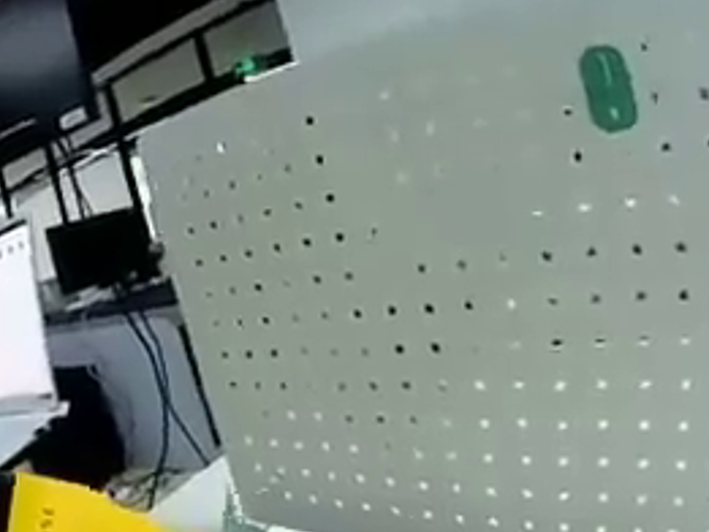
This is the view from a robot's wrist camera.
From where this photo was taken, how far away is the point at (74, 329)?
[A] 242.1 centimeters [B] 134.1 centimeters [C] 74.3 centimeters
A
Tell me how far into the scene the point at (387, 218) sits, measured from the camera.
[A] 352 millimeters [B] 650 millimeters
A
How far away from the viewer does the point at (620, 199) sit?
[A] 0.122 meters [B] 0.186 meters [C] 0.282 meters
C
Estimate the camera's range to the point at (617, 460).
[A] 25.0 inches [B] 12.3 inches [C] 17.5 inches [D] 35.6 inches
B
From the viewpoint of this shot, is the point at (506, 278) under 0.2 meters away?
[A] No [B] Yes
A
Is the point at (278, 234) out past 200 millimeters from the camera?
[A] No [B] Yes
B
